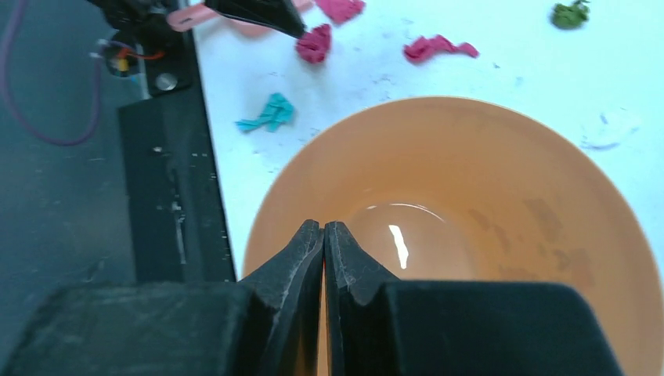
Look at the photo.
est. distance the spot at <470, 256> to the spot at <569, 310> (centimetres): 42.1
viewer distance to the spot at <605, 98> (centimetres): 45.0
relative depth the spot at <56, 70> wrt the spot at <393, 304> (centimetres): 51.1
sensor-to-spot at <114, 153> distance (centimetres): 50.3
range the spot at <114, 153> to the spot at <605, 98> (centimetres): 69.6
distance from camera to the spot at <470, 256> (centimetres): 41.8
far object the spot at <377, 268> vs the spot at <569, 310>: spot at <377, 268>
